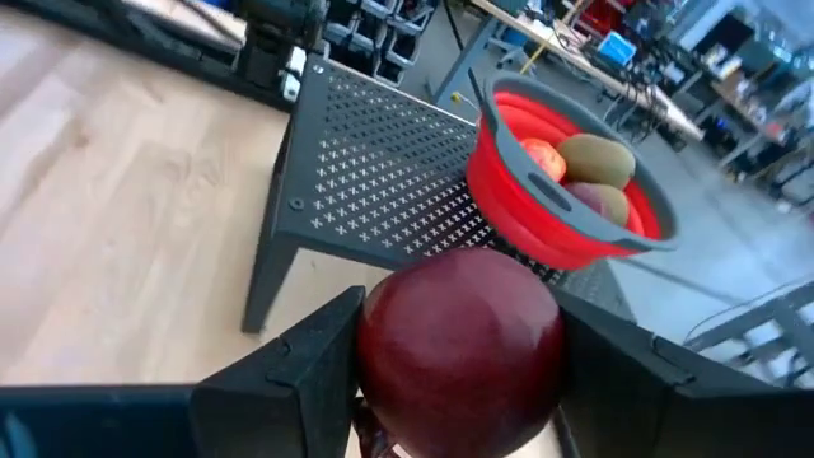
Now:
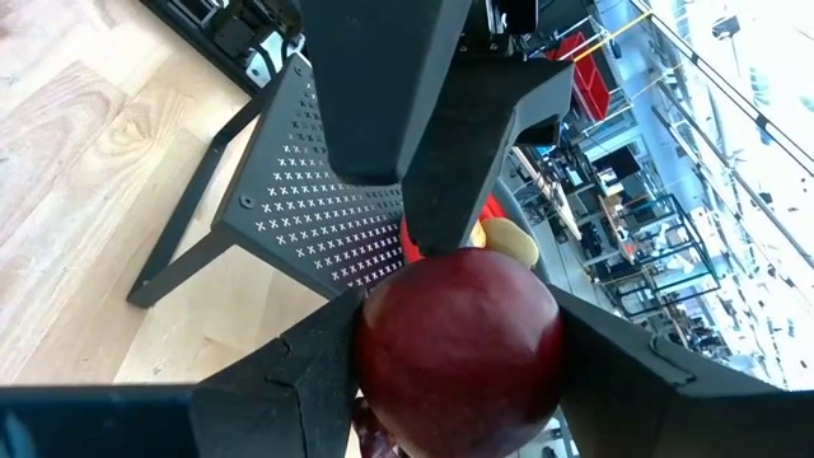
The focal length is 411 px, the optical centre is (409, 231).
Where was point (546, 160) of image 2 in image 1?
[631, 68]
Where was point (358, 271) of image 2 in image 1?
[432, 238]
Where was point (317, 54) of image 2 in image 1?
moved
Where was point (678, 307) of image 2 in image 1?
out of view
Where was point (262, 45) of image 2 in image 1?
[289, 64]
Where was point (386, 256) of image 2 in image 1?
[460, 215]
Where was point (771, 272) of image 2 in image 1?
out of view
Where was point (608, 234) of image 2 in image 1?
[739, 122]
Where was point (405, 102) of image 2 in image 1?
moved
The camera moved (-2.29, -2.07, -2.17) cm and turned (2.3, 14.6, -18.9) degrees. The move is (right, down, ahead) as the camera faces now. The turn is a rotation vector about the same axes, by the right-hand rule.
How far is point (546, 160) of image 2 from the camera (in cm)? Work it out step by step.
Match in image 1: (631, 68)
Lens distortion: small
With the camera's turn undone = (631, 68) rotated by (-2.3, -14.6, 18.9) degrees = (542, 158)
Disparity in x = 542 - 546 = -4 px, too small to triangulate
Estimated depth ≈ 283.0 cm
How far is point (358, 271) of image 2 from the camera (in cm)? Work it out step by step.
Match in image 1: (432, 238)
Lens distortion: small
With the camera's turn undone = (432, 238) rotated by (-2.3, -14.6, 18.9) degrees = (322, 244)
Disparity in x = 322 - 358 = -36 px
Pixels from centre = 322 - 409 = -87 px
Depth = (focal length · move right - pixels from centre · move ahead) / disparity = (411 · (-2.29) - (-87) · (-2.17)) / (-36) = (-941.19 - 188.79) / (-36) = -1129.98 / (-36) = 31.4 cm
